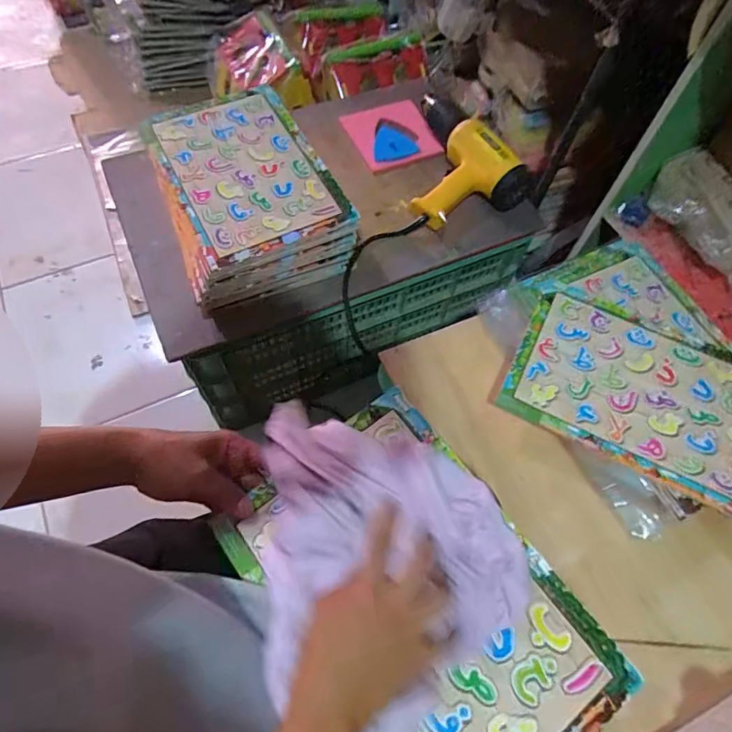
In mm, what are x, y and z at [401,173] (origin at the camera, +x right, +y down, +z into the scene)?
(60, -321, 813)

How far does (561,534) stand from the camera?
0.578 meters

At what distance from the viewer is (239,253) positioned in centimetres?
61.2

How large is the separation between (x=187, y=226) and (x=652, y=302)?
0.631 m

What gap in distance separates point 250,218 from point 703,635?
2.331ft

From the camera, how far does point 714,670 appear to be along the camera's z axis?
506 mm

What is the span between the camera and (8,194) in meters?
1.269

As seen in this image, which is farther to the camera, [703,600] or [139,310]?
[139,310]

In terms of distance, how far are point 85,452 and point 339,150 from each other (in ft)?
2.107

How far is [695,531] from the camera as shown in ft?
1.729

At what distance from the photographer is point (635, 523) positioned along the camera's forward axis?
0.544 metres

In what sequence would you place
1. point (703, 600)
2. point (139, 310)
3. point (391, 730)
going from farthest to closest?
1. point (139, 310)
2. point (703, 600)
3. point (391, 730)

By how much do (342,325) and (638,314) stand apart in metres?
0.421

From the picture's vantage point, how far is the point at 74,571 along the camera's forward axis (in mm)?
268

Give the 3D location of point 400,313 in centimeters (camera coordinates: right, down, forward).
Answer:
(6.0, -9.1, 84.2)

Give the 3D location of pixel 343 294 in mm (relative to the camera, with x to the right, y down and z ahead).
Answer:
(-33, -106, 721)

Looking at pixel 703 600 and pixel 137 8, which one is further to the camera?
pixel 137 8

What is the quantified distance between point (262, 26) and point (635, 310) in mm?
960

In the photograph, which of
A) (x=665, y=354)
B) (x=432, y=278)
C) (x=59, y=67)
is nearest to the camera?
(x=665, y=354)

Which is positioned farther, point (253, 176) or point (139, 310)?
point (139, 310)

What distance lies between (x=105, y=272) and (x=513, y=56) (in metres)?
0.961

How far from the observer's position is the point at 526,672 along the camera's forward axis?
37.7cm

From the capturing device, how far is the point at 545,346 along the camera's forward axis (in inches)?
24.10
